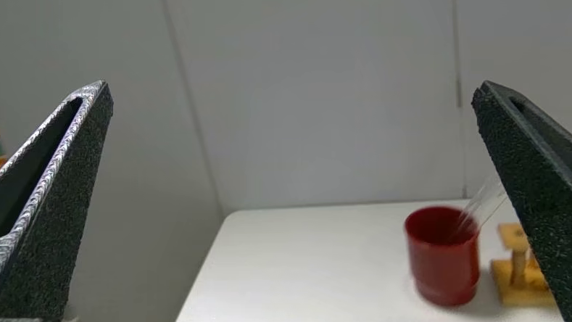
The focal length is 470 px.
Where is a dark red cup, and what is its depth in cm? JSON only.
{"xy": [444, 250], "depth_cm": 49.9}
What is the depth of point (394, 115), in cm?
69.5
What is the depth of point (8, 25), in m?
0.802
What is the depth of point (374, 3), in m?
0.645
